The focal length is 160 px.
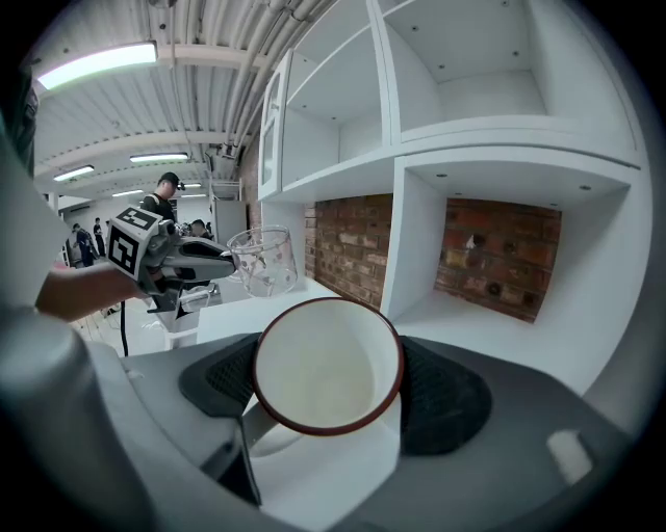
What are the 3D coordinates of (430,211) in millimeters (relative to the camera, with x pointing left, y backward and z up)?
(-179, -243, 86)

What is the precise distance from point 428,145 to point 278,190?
46.0cm

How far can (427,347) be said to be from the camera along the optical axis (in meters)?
0.063

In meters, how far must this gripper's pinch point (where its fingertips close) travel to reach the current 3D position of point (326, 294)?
0.687

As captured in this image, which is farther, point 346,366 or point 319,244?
point 319,244

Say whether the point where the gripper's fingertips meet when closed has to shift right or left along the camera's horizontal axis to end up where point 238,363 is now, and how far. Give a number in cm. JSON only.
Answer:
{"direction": "left", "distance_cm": 3.8}

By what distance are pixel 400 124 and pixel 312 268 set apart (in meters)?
0.921

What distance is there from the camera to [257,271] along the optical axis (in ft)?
0.658

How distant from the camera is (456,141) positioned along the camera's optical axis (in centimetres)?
11.5

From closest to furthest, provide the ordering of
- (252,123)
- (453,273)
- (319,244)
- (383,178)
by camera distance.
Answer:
(383,178)
(453,273)
(319,244)
(252,123)

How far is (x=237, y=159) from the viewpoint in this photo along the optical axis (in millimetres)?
2918

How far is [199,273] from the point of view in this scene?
0.186 metres

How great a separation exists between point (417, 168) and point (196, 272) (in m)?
0.328

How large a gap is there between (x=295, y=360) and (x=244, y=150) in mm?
4012

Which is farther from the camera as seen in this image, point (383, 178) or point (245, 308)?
point (245, 308)

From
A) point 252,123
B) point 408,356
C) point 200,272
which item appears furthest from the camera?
point 252,123

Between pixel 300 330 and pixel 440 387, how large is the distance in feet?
0.256

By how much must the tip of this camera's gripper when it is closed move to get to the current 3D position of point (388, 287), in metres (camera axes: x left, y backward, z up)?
(-0.095, -0.113, 0.013)

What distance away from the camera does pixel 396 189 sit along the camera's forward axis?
0.185 m

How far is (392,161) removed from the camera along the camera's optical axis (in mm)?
197

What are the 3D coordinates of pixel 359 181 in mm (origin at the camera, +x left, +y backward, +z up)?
(-71, -333, 180)

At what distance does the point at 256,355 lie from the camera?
74 mm

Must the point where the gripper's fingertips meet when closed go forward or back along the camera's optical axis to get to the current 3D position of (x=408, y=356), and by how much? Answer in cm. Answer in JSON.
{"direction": "back", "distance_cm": 3.7}

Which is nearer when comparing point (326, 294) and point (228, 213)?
point (326, 294)

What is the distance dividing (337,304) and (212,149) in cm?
444.7

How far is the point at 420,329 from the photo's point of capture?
0.224 m

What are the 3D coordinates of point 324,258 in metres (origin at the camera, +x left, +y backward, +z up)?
(0.025, -0.905, 0.011)
